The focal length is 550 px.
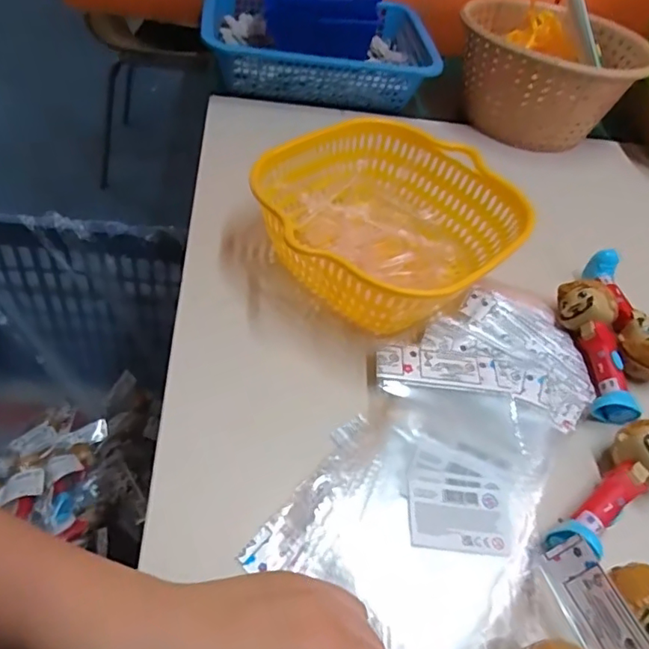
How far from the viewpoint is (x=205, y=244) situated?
478 millimetres

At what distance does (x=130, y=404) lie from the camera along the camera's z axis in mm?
1090

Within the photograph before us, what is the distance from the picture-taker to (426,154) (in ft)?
1.667

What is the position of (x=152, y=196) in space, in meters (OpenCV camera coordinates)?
(-0.478, -0.355, 1.500)

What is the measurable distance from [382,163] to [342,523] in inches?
13.55

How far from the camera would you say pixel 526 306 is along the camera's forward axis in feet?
1.579

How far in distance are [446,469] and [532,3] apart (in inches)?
24.89

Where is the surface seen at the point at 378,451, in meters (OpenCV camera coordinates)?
(0.036, 0.084, 0.365)

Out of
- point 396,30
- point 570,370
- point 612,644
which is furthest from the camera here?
point 396,30

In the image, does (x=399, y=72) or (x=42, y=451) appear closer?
(x=399, y=72)

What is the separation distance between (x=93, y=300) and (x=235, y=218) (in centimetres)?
67.9

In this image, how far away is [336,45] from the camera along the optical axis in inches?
25.95

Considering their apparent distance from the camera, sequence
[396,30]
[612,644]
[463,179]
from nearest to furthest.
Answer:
[612,644]
[463,179]
[396,30]

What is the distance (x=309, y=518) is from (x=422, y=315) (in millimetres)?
183

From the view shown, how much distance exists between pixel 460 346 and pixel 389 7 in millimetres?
586

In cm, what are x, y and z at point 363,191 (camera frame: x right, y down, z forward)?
(3.7, -12.9, 52.9)

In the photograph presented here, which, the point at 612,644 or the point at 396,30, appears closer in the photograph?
the point at 612,644

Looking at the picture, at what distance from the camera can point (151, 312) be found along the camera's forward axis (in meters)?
1.083

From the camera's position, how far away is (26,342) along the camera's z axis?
1027 millimetres

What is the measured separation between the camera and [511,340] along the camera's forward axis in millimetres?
447

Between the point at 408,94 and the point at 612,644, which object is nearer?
the point at 612,644

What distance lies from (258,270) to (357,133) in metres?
0.158

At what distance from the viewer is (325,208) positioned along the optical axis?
0.501 meters
